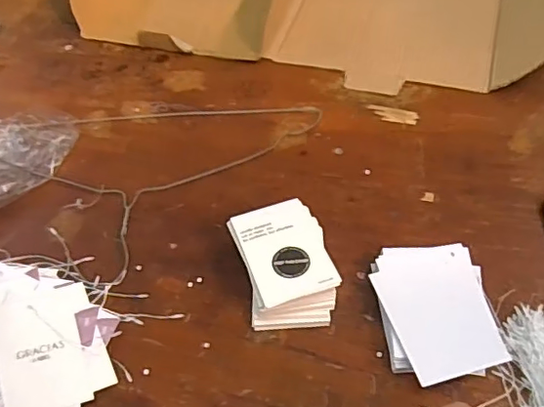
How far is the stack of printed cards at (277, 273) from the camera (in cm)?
45.4
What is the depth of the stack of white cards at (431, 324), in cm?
43.4
